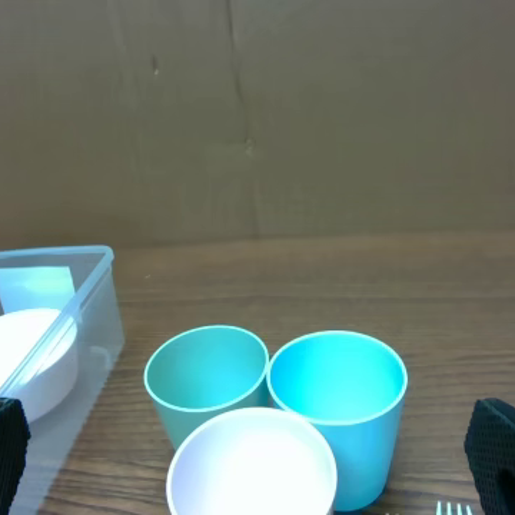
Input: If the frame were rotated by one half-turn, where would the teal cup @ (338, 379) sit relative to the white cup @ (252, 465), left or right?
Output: Left.
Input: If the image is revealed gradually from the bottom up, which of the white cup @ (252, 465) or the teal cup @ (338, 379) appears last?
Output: The teal cup.
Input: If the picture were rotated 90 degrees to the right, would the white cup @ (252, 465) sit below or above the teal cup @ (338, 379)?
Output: Above.
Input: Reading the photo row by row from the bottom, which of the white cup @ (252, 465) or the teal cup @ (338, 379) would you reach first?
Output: The white cup.
